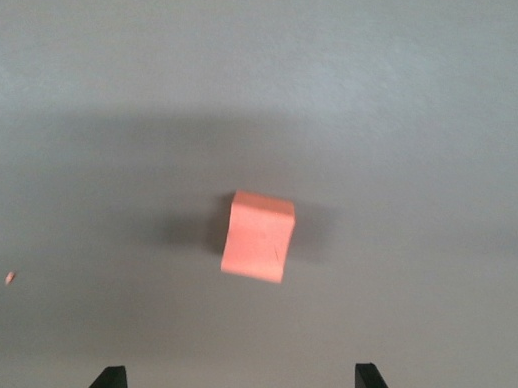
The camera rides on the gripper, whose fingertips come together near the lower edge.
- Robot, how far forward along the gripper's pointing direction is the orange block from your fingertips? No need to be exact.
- Around 8 inches
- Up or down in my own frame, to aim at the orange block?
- Up
